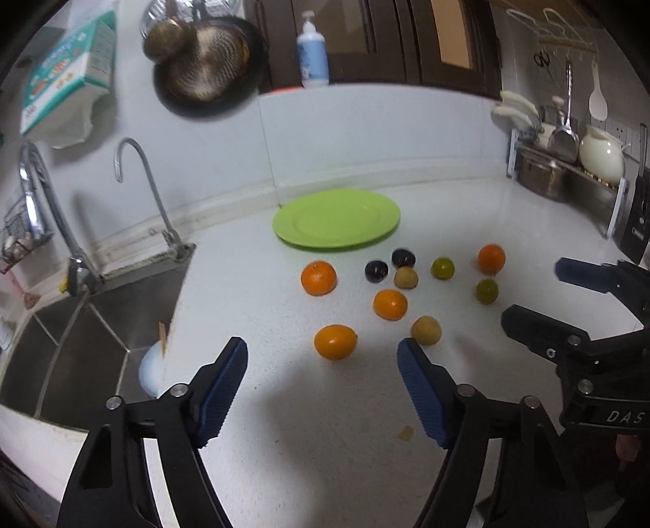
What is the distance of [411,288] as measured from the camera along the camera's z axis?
0.278 metres

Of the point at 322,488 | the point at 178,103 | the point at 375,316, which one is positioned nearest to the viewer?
the point at 322,488

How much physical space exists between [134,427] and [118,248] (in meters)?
0.605

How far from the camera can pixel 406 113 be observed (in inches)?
17.95

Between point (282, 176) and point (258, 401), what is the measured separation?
439mm

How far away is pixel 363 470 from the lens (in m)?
0.137

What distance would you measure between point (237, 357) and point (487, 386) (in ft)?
0.668

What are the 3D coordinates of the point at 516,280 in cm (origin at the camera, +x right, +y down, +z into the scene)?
(26.0, 0.6, 26.0)

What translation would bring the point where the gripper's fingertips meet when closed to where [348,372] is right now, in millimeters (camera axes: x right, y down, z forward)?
(24, 50, 76)

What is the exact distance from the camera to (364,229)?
385 millimetres

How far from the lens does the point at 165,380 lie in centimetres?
21.1

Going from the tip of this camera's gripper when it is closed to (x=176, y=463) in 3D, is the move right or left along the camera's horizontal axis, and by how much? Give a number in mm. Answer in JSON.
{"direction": "left", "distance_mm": 37}

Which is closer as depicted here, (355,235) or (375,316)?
(375,316)

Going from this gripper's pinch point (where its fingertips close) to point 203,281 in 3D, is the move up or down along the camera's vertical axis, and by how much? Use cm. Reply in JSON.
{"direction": "up", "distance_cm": 2.7}

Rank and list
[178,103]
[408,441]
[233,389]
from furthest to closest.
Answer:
[178,103], [408,441], [233,389]

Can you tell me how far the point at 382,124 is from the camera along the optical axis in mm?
465

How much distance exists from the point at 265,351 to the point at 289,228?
0.225 meters

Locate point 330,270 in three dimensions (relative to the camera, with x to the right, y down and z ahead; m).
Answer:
(0.009, -0.006, 0.281)

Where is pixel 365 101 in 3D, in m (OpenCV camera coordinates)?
(0.090, -0.367, 0.426)

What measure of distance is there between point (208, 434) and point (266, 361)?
0.544 feet

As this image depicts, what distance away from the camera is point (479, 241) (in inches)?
13.24

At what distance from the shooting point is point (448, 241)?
34.5 centimetres

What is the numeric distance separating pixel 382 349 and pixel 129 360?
2.048 ft

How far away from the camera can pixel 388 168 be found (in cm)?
52.2

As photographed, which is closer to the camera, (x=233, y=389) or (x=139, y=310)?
(x=233, y=389)

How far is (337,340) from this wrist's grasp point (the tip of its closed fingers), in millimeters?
79

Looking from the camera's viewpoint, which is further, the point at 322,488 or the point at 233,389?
the point at 322,488
